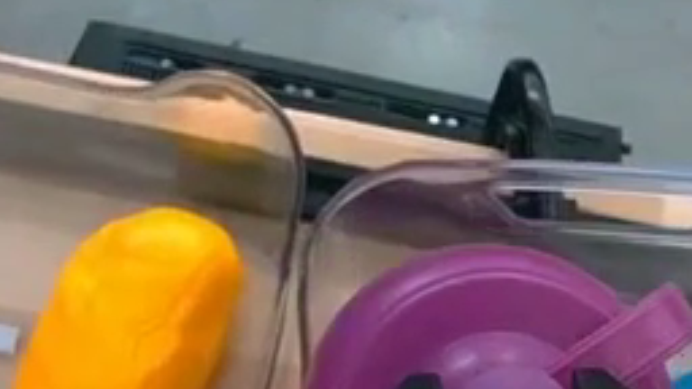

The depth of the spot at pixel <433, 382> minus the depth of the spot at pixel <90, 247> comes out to -18.2 centimeters.
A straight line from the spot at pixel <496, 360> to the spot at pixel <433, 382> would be 1.2 centimeters long.
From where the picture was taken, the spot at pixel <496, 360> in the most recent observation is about 10.9 centimeters away.
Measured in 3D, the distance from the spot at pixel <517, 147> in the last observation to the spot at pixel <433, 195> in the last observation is 3.4 centimeters.
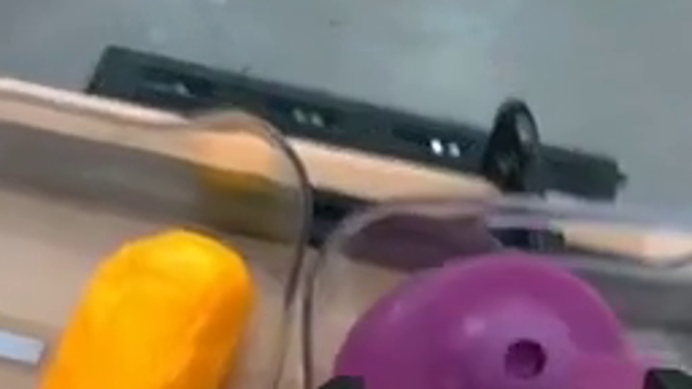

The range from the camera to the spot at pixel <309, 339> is 34.0 centimeters.
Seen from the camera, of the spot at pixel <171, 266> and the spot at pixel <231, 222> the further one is the spot at pixel <231, 222>.
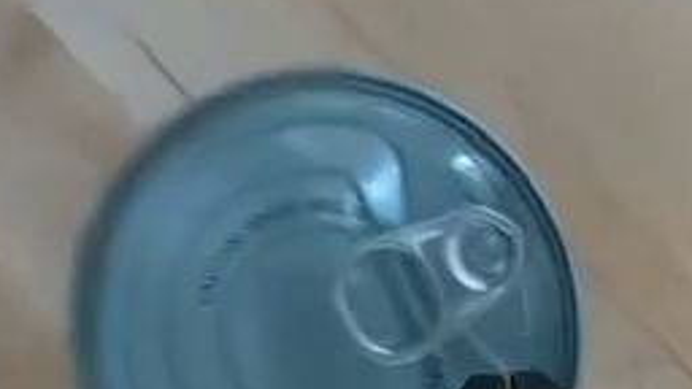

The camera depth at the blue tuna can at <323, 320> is 14.4 centimeters.
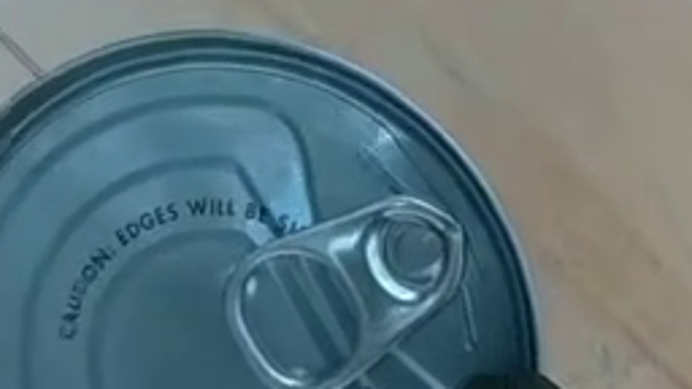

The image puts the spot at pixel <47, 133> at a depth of 12.0 centimeters.
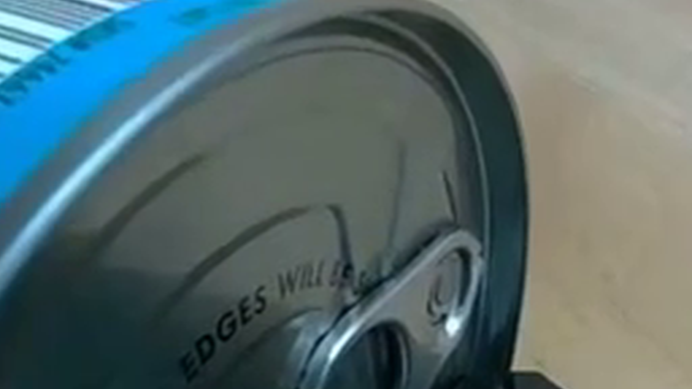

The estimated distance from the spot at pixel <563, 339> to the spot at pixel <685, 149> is 3.0 centimeters.
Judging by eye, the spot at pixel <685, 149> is 11.5 centimeters from the camera.
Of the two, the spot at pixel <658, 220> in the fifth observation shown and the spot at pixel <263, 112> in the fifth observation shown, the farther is the spot at pixel <658, 220> in the fifth observation shown.
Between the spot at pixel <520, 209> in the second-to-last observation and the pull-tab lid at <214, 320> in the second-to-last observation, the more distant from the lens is the spot at pixel <520, 209> in the second-to-last observation.
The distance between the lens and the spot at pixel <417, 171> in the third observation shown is 14.2 centimeters.
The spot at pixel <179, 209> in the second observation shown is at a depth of 35.7 centimeters.
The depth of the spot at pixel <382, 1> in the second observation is 137.3 centimeters.
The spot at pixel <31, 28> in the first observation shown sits 133.1 centimeters from the camera.
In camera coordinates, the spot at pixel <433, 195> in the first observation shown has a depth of 31.5 centimeters.
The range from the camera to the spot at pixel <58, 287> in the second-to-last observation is 12.1 centimeters.
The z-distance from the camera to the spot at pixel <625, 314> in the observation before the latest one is 13.7 centimeters.
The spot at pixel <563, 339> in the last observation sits 11.8 centimeters from the camera.
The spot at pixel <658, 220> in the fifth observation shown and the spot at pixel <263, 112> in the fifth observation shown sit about 6.2 centimeters from each other.
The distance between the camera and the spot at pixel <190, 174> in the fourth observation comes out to 11.8 centimeters.
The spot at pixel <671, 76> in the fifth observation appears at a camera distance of 11.5 centimeters.
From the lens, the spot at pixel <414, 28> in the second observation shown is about 135.4 centimeters away.
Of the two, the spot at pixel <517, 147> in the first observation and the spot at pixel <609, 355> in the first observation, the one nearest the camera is the spot at pixel <609, 355> in the first observation.
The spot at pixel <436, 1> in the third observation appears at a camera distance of 17.3 centimeters.
